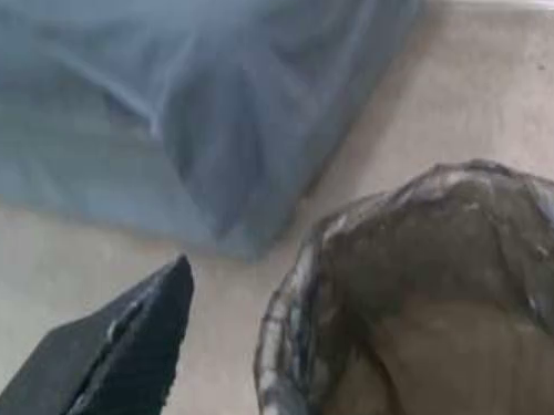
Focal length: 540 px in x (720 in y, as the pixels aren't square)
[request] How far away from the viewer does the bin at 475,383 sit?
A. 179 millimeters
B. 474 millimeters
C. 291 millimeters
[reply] B.
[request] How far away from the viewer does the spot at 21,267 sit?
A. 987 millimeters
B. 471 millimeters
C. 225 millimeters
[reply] A.
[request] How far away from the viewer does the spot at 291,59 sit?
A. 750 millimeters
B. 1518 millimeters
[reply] A.
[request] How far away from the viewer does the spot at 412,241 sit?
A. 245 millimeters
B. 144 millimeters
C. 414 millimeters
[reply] C.
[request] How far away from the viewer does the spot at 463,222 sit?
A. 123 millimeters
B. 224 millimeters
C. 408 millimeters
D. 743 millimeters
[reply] C.
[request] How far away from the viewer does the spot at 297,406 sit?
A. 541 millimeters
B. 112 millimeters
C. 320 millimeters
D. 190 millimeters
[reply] C.
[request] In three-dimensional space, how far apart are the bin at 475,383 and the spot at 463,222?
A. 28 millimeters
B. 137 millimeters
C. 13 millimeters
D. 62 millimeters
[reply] B.
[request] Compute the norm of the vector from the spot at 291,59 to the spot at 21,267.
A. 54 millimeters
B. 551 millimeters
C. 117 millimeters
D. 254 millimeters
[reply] B.
